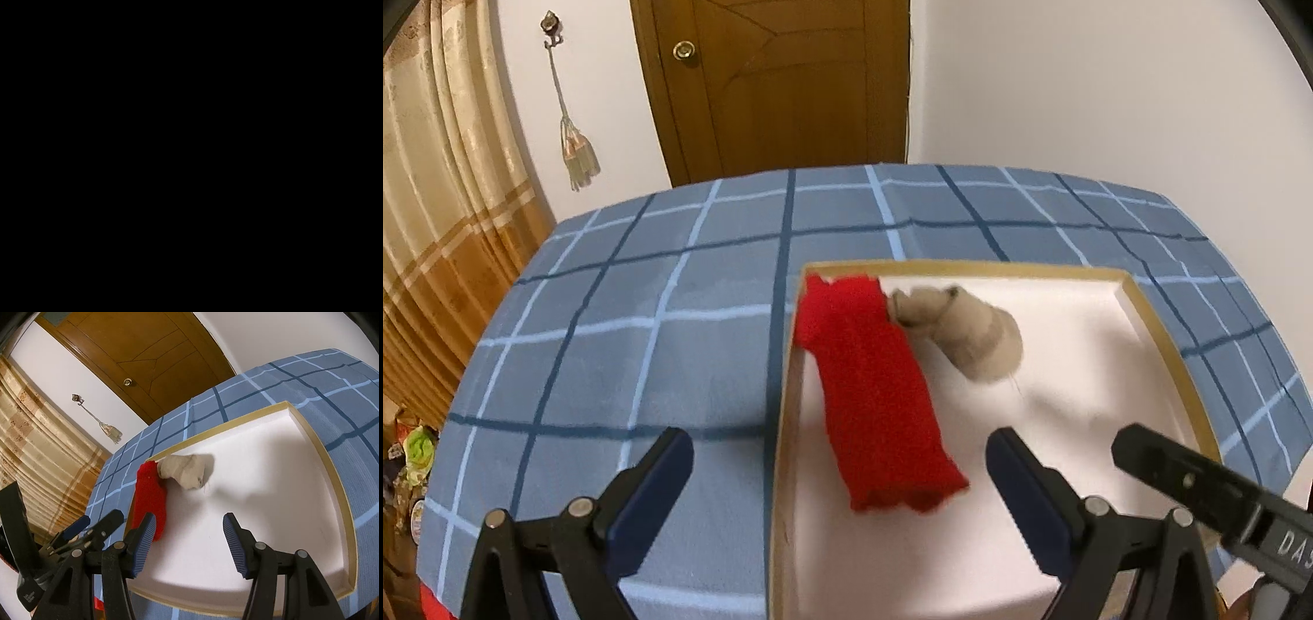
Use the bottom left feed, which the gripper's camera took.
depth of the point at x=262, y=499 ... 166 mm
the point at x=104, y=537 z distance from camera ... 122 mm
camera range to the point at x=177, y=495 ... 253 mm
